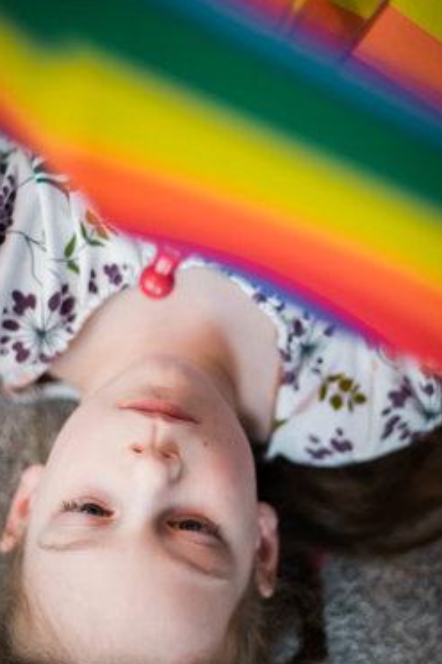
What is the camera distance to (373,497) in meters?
0.75

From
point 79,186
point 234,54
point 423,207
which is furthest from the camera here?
point 79,186

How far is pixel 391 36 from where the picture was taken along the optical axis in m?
0.43

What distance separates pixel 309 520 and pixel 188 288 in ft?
0.82

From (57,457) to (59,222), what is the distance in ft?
0.56

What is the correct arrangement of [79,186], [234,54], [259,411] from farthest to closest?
[259,411], [79,186], [234,54]

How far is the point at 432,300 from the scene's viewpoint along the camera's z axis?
57 centimetres

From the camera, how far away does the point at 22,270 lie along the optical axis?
1.95ft

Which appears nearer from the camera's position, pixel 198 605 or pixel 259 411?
pixel 198 605

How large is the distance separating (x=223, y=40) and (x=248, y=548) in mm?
331

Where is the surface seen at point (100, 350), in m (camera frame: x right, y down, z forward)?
(-0.09, 0.01, 0.62)

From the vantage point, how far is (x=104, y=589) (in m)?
0.50

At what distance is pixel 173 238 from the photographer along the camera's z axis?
0.57m

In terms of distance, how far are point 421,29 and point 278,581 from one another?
451 millimetres

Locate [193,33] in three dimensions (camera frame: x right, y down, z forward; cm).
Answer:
(-1, -13, 37)

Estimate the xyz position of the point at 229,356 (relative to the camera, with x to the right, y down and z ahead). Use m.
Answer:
(0.01, 0.02, 0.64)

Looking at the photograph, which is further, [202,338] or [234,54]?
[202,338]

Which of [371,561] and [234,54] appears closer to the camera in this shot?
[234,54]

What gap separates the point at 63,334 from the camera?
24.4 inches

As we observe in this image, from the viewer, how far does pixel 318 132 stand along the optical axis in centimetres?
42

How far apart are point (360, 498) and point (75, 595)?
0.32 m

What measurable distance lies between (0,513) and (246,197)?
0.39m

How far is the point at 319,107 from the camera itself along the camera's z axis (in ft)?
1.34
